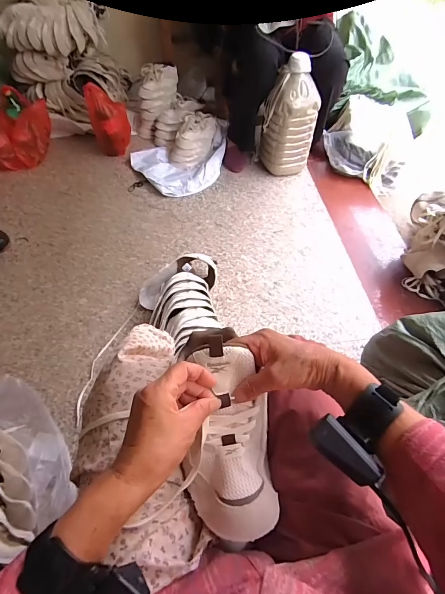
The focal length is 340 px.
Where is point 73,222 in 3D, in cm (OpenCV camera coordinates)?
(-54.1, -26.8, 122.9)

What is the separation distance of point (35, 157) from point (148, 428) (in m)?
1.513

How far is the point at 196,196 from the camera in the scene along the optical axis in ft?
4.384

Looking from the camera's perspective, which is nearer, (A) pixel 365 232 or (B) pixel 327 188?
(A) pixel 365 232

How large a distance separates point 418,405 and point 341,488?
12.90 inches

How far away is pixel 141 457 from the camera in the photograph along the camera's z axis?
0.292 m

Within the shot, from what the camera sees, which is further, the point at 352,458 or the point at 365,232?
the point at 365,232

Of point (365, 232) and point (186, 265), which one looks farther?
point (365, 232)

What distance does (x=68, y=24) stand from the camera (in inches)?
54.54

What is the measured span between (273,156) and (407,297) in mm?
747

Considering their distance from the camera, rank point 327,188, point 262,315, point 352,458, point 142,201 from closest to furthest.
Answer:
point 352,458 → point 262,315 → point 142,201 → point 327,188

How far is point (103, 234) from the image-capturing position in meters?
1.193

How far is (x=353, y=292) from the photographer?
1.053 meters

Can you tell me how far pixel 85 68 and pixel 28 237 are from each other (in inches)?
35.90

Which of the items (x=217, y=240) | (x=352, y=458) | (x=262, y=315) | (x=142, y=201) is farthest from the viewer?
(x=142, y=201)

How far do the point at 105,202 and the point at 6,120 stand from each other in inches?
21.23

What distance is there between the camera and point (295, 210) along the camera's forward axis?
4.202 feet

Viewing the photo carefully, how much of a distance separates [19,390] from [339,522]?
0.788 meters

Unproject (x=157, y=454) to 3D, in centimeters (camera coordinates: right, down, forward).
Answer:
(-5.7, 13.8, 29.6)

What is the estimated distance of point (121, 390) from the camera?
41.9 centimetres

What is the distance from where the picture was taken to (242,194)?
1.348m

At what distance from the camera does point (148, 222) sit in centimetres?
123.4

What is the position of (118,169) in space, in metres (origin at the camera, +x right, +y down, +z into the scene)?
(-0.446, -0.544, 1.448)
